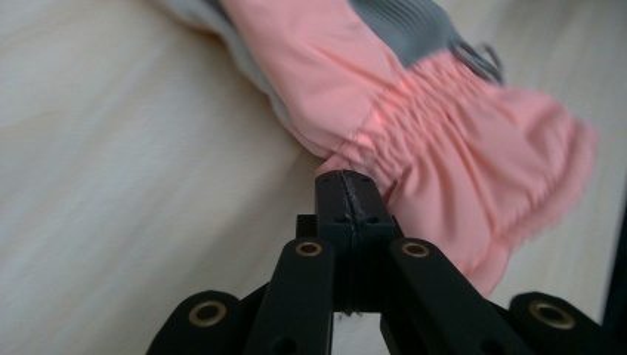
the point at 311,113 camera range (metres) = 0.106
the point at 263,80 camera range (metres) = 0.126
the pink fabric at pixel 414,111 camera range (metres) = 0.134
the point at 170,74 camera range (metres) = 0.126
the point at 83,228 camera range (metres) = 0.105
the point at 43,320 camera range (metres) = 0.097
